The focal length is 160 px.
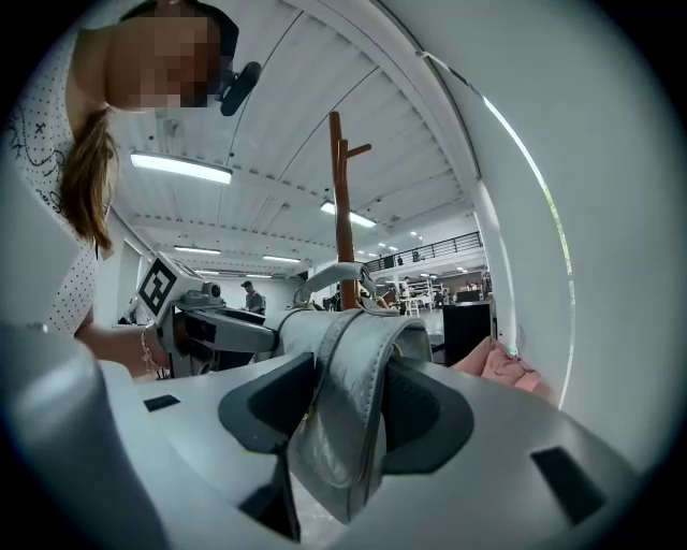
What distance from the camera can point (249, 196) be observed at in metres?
2.320

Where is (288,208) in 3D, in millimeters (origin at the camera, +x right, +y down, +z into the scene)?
(-1023, -1198, 2796)

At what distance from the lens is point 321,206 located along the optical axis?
2293 mm

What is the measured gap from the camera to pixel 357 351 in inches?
3.58

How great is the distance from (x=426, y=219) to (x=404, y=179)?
124.0 cm

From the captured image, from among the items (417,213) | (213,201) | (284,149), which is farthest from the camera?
(417,213)

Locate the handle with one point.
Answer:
(329, 273)

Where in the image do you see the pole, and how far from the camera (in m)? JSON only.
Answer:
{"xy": [345, 214], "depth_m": 0.319}

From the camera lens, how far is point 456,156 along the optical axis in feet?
4.809

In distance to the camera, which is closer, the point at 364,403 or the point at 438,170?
the point at 364,403

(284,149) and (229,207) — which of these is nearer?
(284,149)

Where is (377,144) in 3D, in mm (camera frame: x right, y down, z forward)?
(405, -1558, 1633)

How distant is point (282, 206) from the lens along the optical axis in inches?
107.12

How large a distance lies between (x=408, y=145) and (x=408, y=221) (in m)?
1.948

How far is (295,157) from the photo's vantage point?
1.753 meters

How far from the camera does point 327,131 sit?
1444 mm

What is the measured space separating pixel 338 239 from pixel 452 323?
4.600 ft

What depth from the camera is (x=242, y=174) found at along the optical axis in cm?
181.3

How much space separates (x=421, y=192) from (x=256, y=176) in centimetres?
265.0
